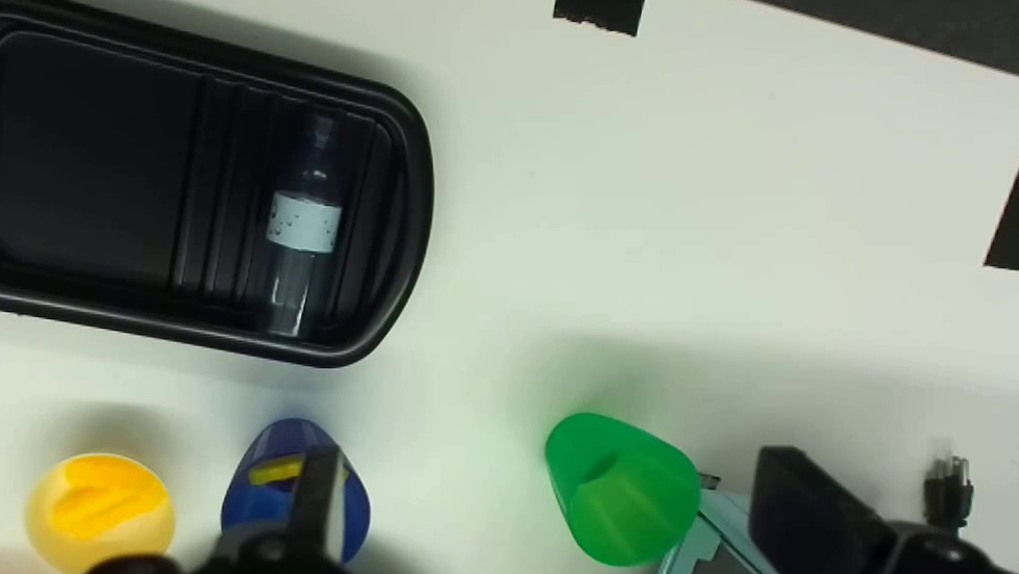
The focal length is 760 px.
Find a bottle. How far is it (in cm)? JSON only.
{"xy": [302, 224], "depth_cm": 38.9}
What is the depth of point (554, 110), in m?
0.424
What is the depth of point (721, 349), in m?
0.487
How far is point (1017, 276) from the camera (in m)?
0.496
